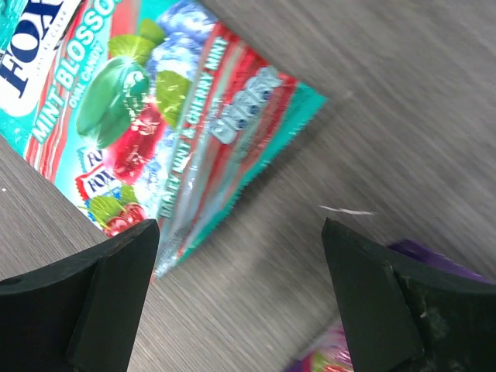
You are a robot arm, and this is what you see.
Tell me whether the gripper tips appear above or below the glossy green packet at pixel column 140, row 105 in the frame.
below
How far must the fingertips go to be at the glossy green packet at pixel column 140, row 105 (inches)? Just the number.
3.0
